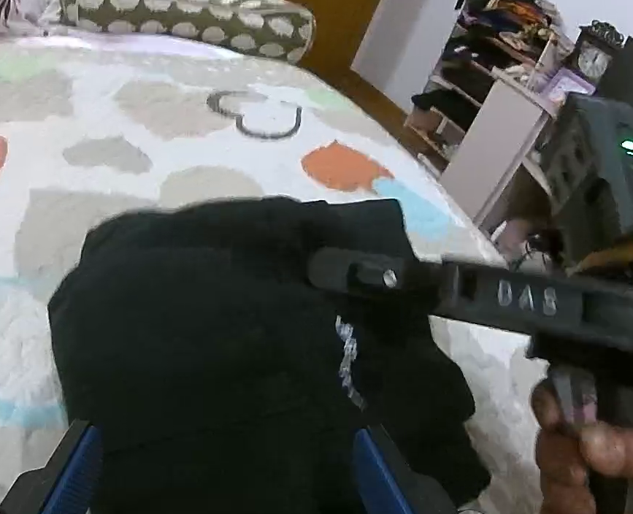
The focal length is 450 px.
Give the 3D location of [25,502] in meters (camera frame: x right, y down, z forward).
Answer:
(-0.056, 0.048, 0.065)

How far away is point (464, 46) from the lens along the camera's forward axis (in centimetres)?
210.6

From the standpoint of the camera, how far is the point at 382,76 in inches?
121.07

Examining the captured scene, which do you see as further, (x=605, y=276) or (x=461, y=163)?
(x=461, y=163)

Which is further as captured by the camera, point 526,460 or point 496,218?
point 496,218

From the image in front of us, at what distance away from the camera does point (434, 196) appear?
1.652ft

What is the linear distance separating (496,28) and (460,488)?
225.5cm

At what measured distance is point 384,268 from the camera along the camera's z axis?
0.581 feet

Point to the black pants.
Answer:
[231, 371]

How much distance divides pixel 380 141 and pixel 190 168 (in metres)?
0.30

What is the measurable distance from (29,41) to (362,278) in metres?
0.58

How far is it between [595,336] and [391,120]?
2.85 metres

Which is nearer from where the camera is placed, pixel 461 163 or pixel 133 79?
pixel 133 79

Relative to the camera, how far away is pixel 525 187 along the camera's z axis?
1657 mm

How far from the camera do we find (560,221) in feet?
0.67

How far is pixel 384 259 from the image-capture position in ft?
0.59

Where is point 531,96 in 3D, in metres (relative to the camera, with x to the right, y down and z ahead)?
(0.837, -0.621, 1.500)

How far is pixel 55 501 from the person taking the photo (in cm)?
6.9
